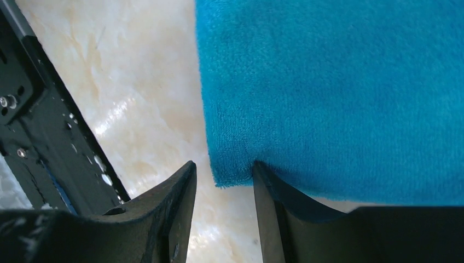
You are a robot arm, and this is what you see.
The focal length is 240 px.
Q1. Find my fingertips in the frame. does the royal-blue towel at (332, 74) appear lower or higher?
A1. higher

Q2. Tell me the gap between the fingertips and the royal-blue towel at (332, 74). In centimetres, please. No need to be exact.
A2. 8 centimetres

